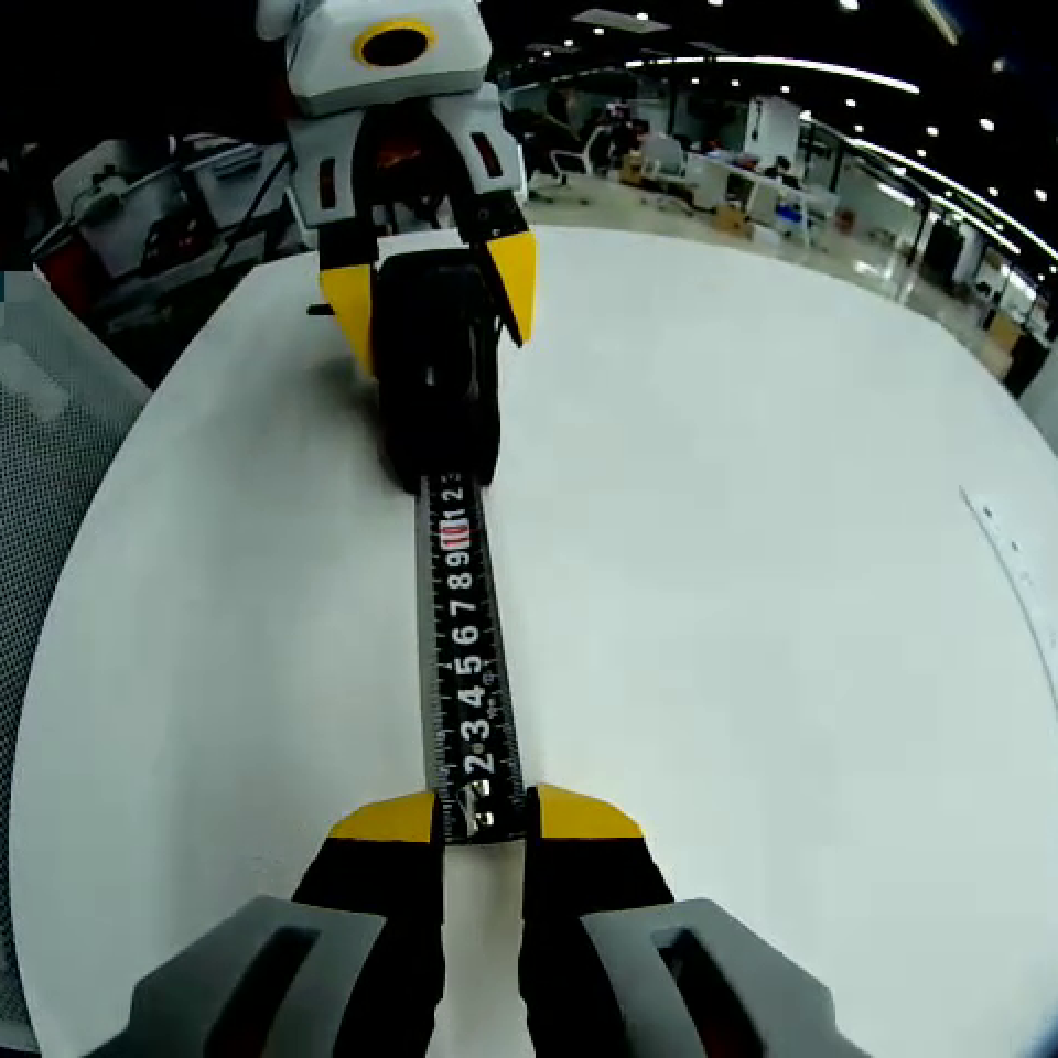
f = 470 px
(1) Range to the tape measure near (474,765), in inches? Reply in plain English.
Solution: The tape measure near (474,765) is at a depth of 5 inches.
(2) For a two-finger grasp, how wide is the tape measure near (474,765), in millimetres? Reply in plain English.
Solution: To grasp the tape measure near (474,765), the gripper must open about 24 millimetres.
